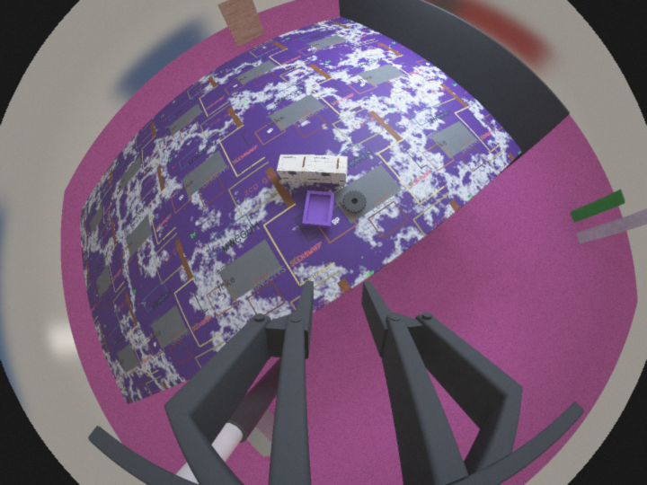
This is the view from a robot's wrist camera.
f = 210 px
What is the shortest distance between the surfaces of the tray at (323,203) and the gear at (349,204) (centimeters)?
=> 2
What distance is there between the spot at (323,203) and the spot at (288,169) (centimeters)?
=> 11
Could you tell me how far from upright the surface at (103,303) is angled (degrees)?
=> 90
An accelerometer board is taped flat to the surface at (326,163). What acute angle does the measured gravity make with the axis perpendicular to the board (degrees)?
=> 0
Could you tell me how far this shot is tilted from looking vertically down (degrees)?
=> 11
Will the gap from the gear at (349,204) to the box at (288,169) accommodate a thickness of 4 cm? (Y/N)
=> N
